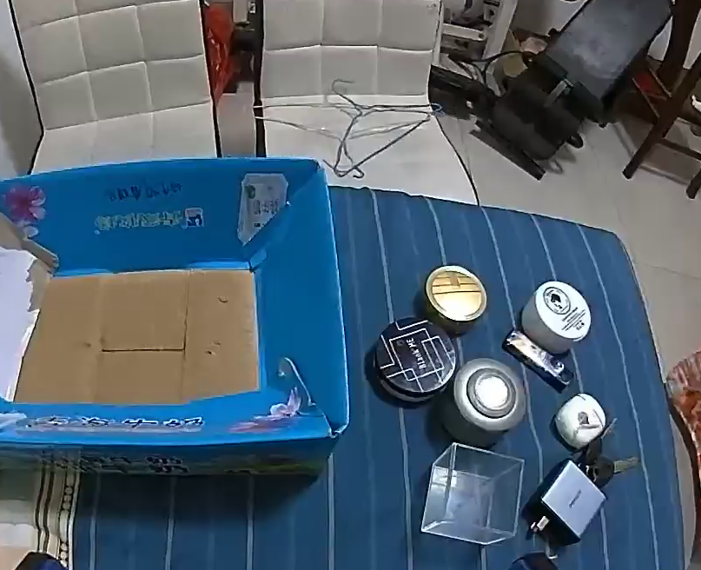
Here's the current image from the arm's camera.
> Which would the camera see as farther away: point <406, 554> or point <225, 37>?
point <225, 37>
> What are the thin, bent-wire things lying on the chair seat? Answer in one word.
Hangers
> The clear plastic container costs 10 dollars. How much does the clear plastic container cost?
10 dollars
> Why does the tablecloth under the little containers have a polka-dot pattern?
The tablecloth isn't polka-dotted; it has light stripes.
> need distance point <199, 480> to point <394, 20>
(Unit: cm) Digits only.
103.7
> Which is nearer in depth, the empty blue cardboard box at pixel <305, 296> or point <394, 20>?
empty blue cardboard box at pixel <305, 296>
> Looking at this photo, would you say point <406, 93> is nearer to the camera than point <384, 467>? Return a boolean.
False
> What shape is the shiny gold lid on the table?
Round, like a disc
